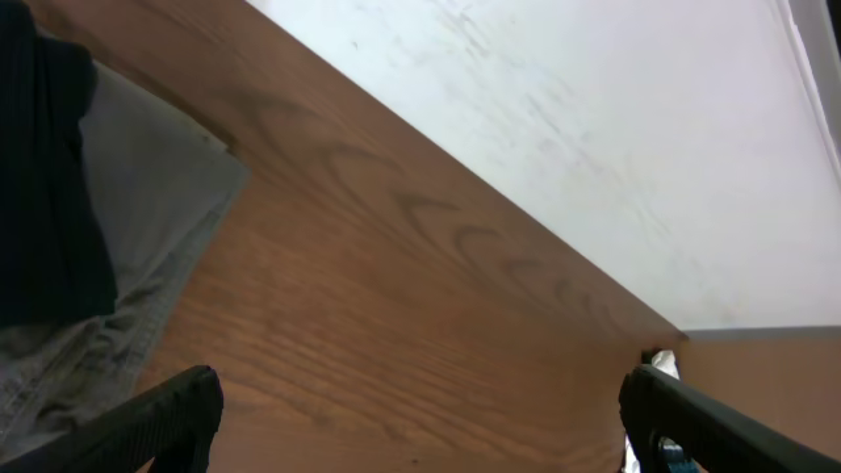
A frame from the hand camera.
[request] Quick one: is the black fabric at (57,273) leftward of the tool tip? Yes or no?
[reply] Yes
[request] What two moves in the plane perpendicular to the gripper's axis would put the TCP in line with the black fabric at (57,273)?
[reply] In the end effector's frame, pointing the fingers straight at the black fabric at (57,273) calls for a shift of 0.197 metres left and 0.046 metres down.
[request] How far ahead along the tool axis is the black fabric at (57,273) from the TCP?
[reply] The along-axis distance from the fingertips to the black fabric at (57,273) works out to 0.125 metres.
